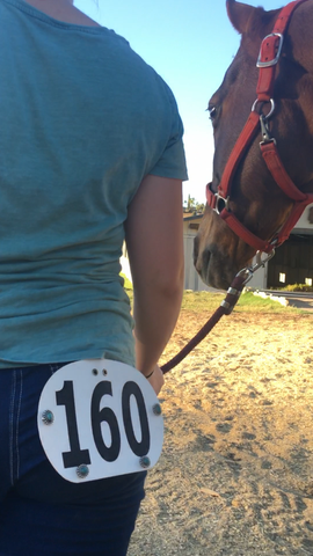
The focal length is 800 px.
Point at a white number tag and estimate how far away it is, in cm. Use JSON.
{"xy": [100, 421], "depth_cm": 109.1}
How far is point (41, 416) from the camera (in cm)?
103.0
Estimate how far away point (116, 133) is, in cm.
109.2
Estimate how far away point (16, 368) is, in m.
1.046
